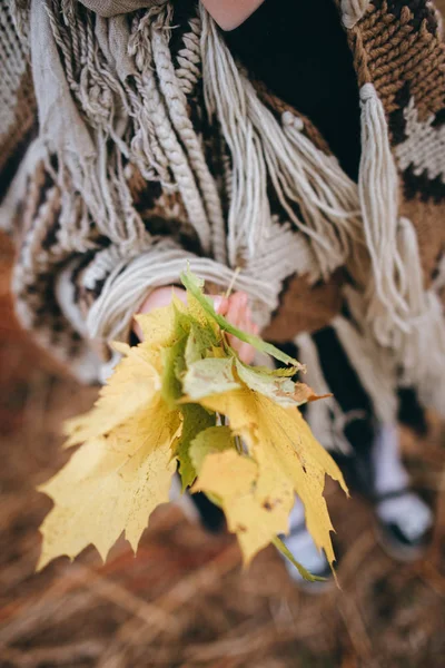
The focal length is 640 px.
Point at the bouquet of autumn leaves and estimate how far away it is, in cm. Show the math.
Location: (191, 440)
Edge pixels: (40, 487), (316, 398)
Span in the image = √((316 - 40)² + (487 - 398)²) = 290 px
Real span ≈ 18.9 cm
Depth = focal length × real span / span in the image = 640 × 18.9 / 290 = 41.7 cm
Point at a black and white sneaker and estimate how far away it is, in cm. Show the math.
Location: (403, 524)
Edge pixels: (395, 490), (412, 560)
Span in the image = √((412 - 395)² + (560 - 490)²) = 72 px
Real span ≈ 10.4 cm
Depth = focal length × real span / span in the image = 640 × 10.4 / 72 = 92.4 cm
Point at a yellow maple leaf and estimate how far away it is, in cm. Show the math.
Location: (282, 457)
Edge pixels: (237, 390), (333, 559)
Span in the image = √((333 - 237)² + (559 - 390)²) = 194 px
Real span ≈ 12.6 cm
Depth = focal length × real span / span in the image = 640 × 12.6 / 194 = 41.6 cm
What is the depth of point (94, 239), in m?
0.599
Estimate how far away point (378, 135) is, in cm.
53.4
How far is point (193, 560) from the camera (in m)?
0.969
